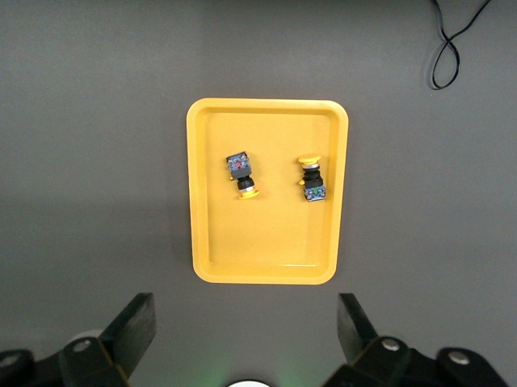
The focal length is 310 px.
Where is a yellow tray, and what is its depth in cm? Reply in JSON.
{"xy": [266, 242], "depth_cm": 59.8}
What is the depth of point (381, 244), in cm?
59.5
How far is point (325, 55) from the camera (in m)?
0.51
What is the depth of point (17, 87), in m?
0.53
